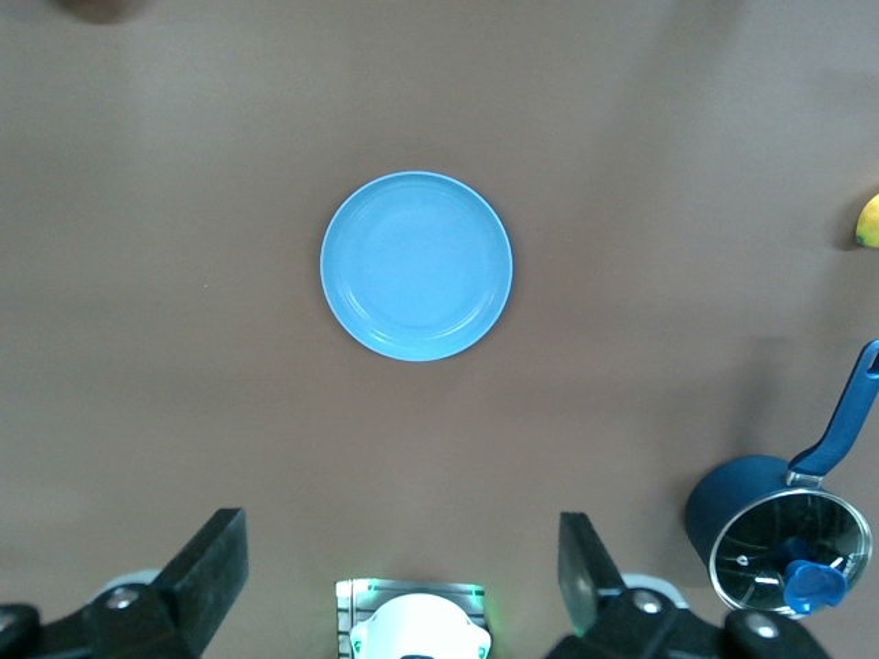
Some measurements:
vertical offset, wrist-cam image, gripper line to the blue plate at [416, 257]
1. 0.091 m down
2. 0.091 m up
2
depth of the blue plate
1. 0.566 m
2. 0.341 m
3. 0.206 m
1
